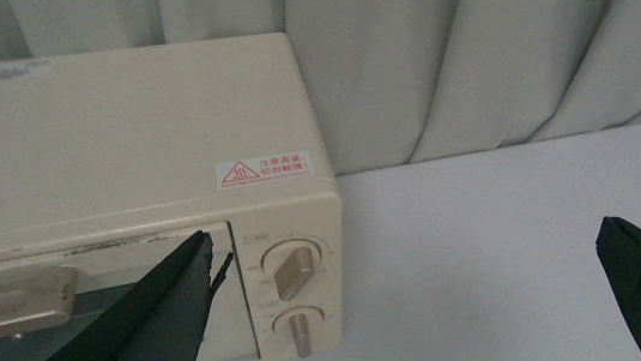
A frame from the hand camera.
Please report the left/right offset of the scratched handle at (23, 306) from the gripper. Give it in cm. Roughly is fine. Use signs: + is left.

17

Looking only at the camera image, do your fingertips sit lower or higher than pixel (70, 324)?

higher

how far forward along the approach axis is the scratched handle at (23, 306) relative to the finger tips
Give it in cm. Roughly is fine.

8

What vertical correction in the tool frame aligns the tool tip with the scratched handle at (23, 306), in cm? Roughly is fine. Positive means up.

-12

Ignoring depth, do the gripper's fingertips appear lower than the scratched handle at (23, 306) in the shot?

no

